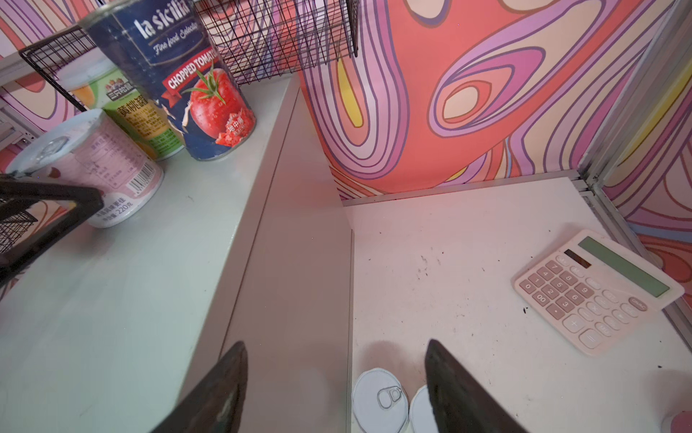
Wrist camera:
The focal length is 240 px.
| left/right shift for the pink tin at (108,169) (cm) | 17.5 to the left |
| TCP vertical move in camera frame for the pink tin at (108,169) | up |
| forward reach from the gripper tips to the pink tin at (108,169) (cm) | 12.8 |
